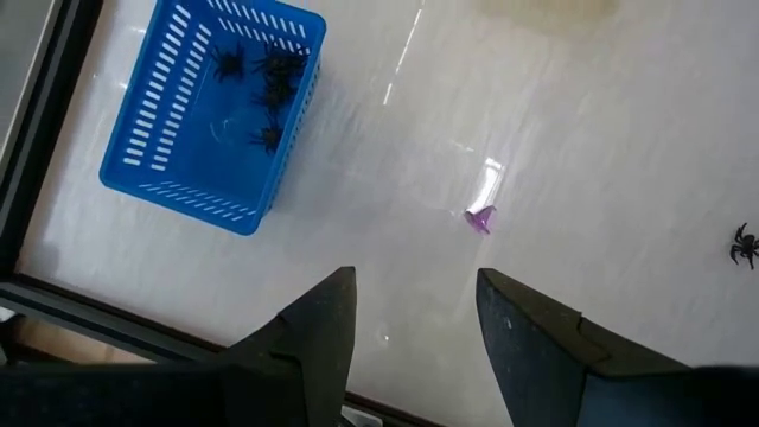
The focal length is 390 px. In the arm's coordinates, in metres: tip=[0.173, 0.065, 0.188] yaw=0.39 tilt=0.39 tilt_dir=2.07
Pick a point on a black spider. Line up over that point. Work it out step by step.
Black spider: at (267, 138)
Spot straight below the gripper: (408, 250)
Error right in the picture ≈ -0.111 m
Error up in the picture ≈ 0.089 m
Picture right, in the arm's axes = (cos(yaw), sin(yaw)) = (cos(0.39), sin(0.39)) = (0.925, 0.380)
Picture up, in the arm's axes = (-sin(yaw), cos(yaw)) = (-0.380, 0.925)
Move = error right × picture right + error up × picture up = -0.111 × (0.925, 0.380) + 0.089 × (-0.380, 0.925) = (-0.136, 0.040) m
New position = tip + move = (0.173, 0.065) + (-0.136, 0.040) = (0.037, 0.105) m
Length of the move = √((-0.136)² + 0.040²) = 0.142 m
Lined up before the move (within 0.02 m)? 0.142 ≥ 0.02, so no
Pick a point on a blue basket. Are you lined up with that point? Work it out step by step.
Blue basket: at (183, 160)
Spot straight below the gripper: (408, 250)
Error right in the picture ≈ -0.180 m
Error up in the picture ≈ 0.073 m
Picture right, in the arm's axes = (cos(yaw), sin(yaw)) = (cos(0.39), sin(0.39)) = (0.925, 0.380)
Picture up, in the arm's axes = (-sin(yaw), cos(yaw)) = (-0.380, 0.925)
Move = error right × picture right + error up × picture up = -0.180 × (0.925, 0.380) + 0.073 × (-0.380, 0.925) = (-0.194, -0.001) m
New position = tip + move = (0.173, 0.065) + (-0.194, -0.001) = (-0.021, 0.064) m
Length of the move = √((-0.194)² + (-0.001)²) = 0.194 m
Lined up (within 0.02 m)? 0.194 ≥ 0.02, so no
